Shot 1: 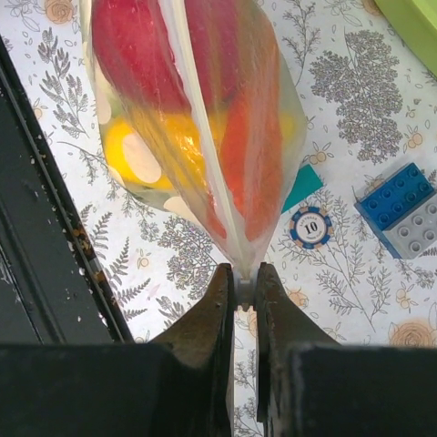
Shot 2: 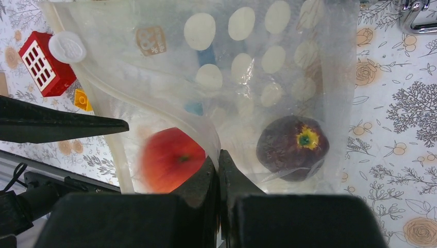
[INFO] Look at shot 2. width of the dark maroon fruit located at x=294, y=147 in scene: 3.4 in
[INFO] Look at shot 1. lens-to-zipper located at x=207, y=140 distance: 5.7 in
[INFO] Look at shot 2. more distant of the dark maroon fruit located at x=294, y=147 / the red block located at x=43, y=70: the red block
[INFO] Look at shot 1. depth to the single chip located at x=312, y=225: 14.5 in
